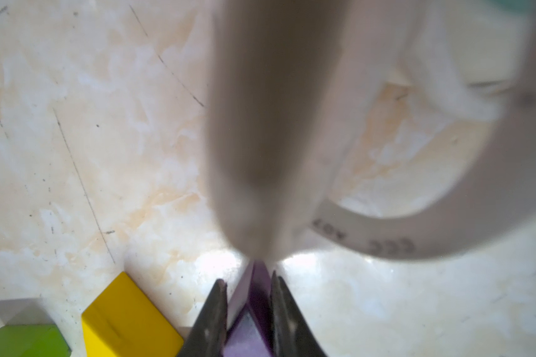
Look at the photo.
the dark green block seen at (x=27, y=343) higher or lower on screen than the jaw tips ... lower
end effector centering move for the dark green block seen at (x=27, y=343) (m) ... 0.156 to the left, 0.079 down
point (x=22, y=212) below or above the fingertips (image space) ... above
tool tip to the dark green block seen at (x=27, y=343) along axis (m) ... 0.017
